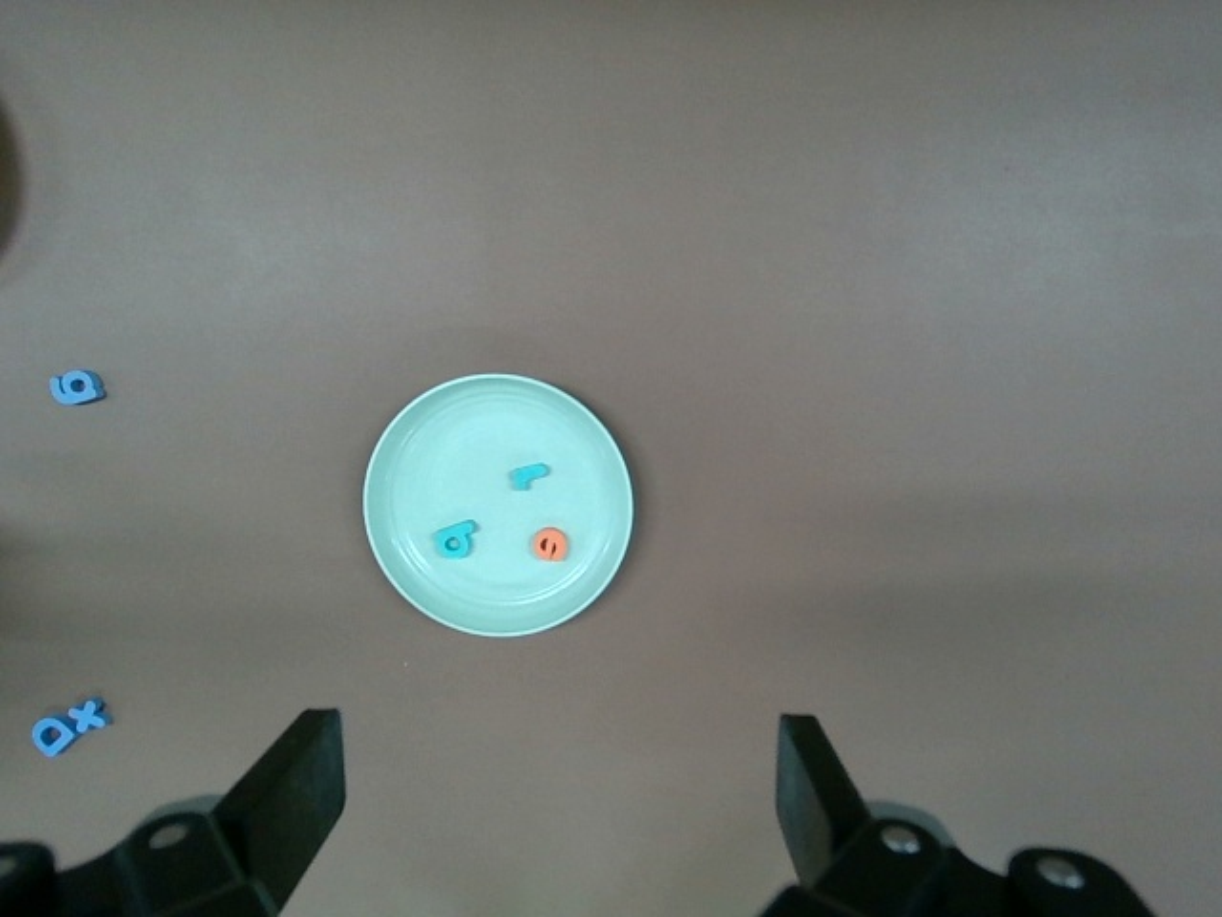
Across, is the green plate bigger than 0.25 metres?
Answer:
No
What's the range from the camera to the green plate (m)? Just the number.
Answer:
0.564
